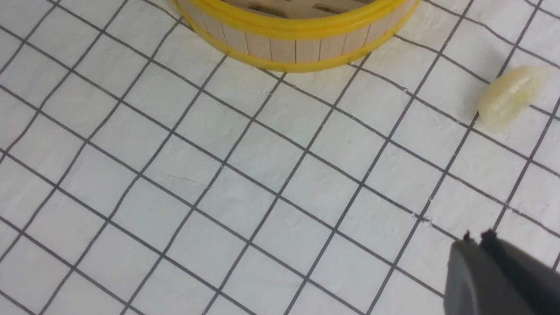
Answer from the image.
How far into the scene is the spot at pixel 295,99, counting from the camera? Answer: I'd say 37.9 centimeters.
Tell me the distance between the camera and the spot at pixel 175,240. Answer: I'd estimate 35.2 centimeters.
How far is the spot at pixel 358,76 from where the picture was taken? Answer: Looks like 38.2 centimeters.
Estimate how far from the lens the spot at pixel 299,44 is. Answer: It's 34.3 centimeters away.
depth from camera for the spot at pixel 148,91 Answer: Estimated at 38.6 centimeters.
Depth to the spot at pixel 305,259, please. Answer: It's roughly 34.5 centimeters from the lens.
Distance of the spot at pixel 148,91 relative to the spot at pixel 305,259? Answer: The distance is about 18.0 centimeters.
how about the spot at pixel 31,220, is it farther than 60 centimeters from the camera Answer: No
